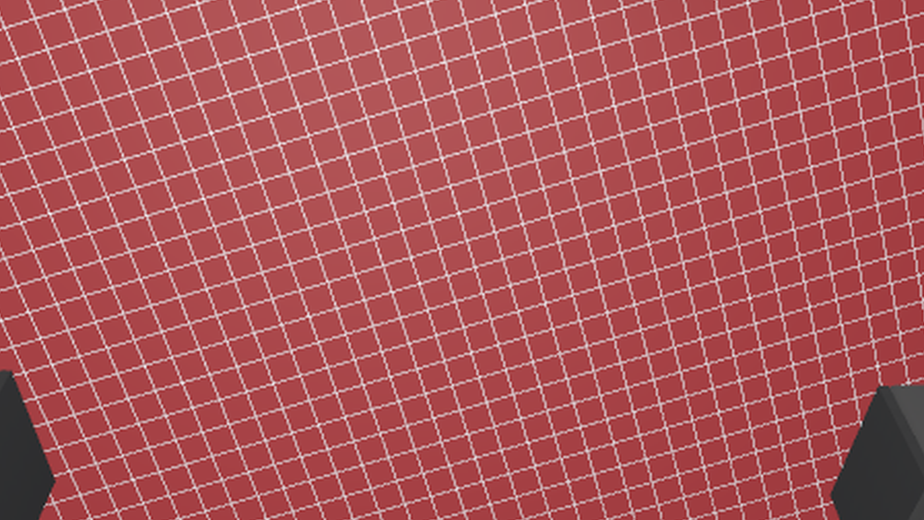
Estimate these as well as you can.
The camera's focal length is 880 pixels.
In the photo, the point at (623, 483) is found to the right of the gripper.
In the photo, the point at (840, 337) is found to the right of the gripper.
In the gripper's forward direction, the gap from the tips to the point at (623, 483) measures 16.7 cm.
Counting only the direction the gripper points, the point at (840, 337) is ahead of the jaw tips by 19.7 cm.
